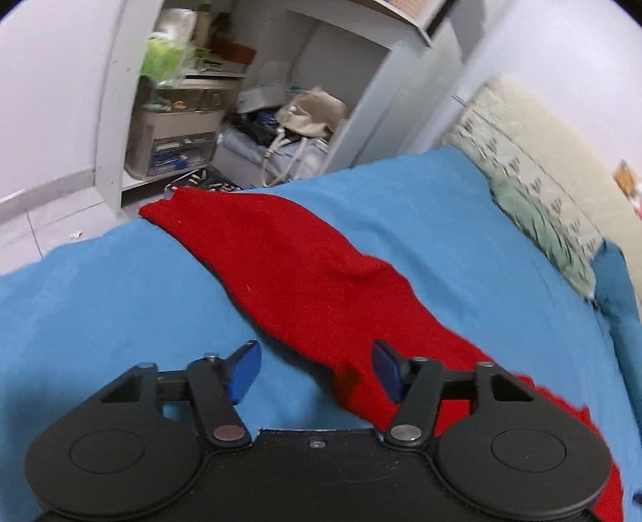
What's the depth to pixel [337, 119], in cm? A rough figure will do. 66
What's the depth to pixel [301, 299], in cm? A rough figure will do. 17
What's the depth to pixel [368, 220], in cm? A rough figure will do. 26
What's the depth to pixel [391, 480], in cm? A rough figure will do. 5
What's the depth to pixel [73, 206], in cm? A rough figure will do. 57
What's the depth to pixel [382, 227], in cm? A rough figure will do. 27
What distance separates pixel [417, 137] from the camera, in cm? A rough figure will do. 151
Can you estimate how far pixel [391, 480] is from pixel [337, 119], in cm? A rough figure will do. 75
